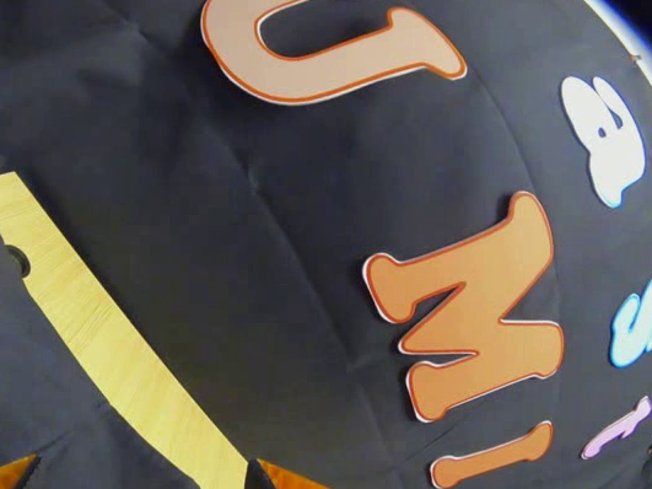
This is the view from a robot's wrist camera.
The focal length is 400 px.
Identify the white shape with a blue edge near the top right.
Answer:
It is a cut-out lowercase letter "a".
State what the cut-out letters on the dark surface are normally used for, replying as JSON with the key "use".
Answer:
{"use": "spelling out words on a display"}
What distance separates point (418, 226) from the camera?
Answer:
55.1 centimeters.
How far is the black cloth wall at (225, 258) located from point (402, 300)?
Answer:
28.4 centimeters.
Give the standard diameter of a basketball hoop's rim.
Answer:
18 inches (about 46 cm)
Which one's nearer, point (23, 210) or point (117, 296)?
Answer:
Point (23, 210).
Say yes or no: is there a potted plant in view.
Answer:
No, there isn't.
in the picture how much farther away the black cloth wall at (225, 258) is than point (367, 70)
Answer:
13.8 centimeters.
